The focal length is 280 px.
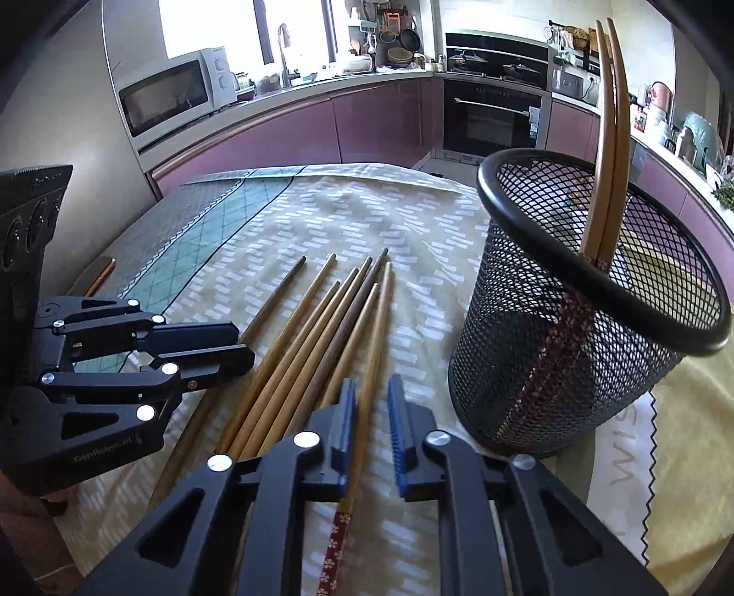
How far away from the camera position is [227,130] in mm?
523

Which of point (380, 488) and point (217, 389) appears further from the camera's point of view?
point (217, 389)

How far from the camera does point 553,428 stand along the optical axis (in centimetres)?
7.7

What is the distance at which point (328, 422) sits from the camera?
93mm

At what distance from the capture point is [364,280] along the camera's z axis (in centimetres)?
17.2

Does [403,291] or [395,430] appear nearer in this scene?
[395,430]

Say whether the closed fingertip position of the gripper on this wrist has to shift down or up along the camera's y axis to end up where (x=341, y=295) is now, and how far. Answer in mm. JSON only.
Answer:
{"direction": "up", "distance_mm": 49}

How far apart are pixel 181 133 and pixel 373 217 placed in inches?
22.48

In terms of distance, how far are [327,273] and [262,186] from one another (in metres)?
0.19

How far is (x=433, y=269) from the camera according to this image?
17.1 centimetres

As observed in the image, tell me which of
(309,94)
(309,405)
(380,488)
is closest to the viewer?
(380,488)

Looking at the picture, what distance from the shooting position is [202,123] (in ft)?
1.49

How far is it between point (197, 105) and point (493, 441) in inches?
38.89

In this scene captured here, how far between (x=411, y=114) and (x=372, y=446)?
78.26 inches

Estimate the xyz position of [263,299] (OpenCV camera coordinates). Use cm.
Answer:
(-6.8, -1.2, 17.3)

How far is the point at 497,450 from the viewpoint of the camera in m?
0.10

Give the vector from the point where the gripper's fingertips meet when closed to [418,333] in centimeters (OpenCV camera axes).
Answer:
(2.5, -2.8, 1.5)

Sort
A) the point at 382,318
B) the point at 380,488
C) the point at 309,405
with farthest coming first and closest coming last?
the point at 382,318 → the point at 309,405 → the point at 380,488

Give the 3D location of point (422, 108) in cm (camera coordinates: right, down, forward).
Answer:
(40.2, -153.7, 162.8)

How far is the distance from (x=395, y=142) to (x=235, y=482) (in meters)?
1.73

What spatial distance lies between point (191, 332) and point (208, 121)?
64.3 cm

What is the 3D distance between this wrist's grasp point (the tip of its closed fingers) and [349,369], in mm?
16

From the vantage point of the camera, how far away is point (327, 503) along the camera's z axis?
96 mm

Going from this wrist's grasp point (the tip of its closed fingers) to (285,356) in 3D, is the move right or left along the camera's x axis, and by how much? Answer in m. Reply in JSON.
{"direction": "left", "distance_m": 0.044}

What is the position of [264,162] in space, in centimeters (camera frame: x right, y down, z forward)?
(-29.7, -44.1, 67.9)

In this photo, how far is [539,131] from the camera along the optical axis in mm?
1441

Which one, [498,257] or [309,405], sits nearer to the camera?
[498,257]
